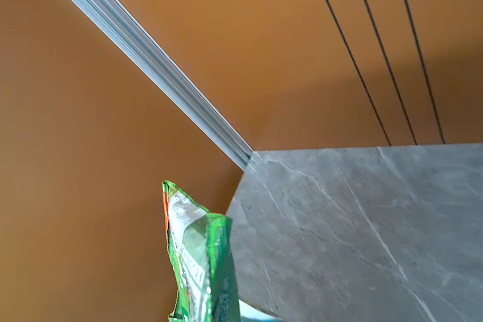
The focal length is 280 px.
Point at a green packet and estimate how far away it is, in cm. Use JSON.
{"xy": [209, 263], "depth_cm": 9.3}
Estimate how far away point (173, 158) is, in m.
0.635
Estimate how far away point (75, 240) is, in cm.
51.9
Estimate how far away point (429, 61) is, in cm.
33.9
